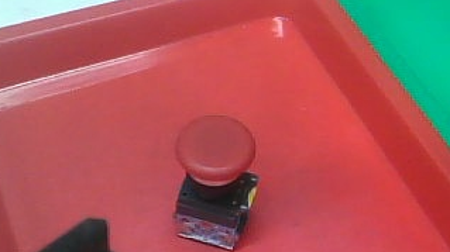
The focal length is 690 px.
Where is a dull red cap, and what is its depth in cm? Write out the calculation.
Position in the image: (215, 145)
Endpoints: (186, 171), (244, 127)
Span in the image = sqrt((244 - 186)**2 + (171 - 127)**2) = 73 px
Actual span ~ 3.6 cm
Depth = focal length * actual span / span in the image = 690 * 3.6 / 73 = 34.0 cm
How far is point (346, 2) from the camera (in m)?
0.482
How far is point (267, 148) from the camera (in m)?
0.426
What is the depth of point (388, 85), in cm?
43.3
